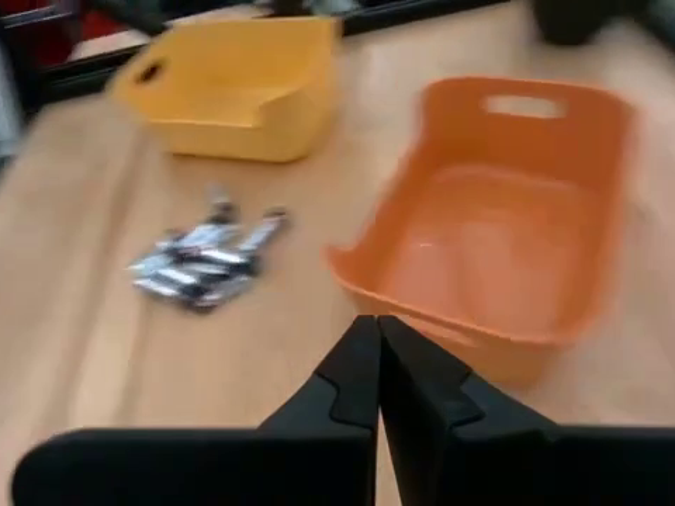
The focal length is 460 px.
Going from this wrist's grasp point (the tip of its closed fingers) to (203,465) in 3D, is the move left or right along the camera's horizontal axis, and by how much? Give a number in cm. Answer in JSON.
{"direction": "left", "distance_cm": 1.9}

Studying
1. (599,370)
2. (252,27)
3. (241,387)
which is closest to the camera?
(599,370)

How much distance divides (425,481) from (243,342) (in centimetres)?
26.0

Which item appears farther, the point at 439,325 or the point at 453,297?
the point at 453,297

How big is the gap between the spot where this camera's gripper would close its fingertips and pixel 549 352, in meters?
0.138

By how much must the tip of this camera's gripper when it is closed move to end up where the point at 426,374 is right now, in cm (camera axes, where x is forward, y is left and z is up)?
(-3.5, -0.5, -0.1)

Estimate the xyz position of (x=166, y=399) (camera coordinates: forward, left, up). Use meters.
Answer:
(0.297, 0.112, -0.096)

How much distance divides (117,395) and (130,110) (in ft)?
1.269

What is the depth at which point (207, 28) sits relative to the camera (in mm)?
493

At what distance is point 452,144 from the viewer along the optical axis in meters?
0.362

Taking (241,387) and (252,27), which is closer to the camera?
(241,387)

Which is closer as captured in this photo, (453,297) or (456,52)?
(453,297)

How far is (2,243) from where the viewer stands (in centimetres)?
43.4

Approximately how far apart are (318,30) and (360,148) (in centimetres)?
12.8

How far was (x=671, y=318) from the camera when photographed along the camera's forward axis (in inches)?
10.79

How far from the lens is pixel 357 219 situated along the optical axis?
371mm

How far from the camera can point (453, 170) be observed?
375mm

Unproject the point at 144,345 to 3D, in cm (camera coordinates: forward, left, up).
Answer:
(32.8, 14.0, -6.7)

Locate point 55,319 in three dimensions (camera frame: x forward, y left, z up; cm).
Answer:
(35.9, 22.5, -5.3)

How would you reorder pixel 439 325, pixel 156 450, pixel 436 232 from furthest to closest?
pixel 436 232 > pixel 439 325 > pixel 156 450

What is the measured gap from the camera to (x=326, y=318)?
31.6 cm

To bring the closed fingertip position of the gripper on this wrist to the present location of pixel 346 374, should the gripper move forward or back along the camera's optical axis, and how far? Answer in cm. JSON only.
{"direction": "back", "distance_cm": 3.5}

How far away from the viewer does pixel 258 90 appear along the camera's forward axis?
52.4 centimetres

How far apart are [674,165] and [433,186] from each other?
0.182 m

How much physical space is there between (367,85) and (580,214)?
10.62 inches

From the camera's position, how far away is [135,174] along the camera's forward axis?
0.468 metres

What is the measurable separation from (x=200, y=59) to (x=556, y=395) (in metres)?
0.478
